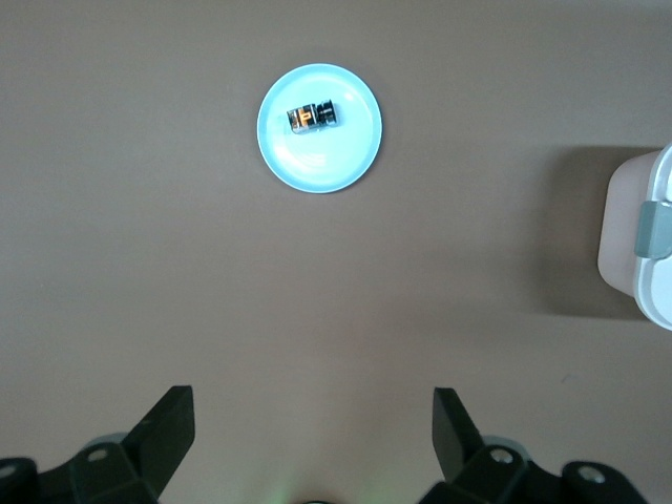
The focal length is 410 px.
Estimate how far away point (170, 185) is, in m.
0.646
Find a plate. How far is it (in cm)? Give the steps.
Pixel: (320, 164)
Endpoints: (319, 64), (319, 193)
Span in pixels = 193 - 64 = 129 px
Physical span ≈ 18.6 cm
Distance = focal length * physical span / span in pixels = 410 * 18.6 / 129 = 59.1 cm
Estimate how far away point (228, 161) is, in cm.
63.4
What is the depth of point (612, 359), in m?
0.635
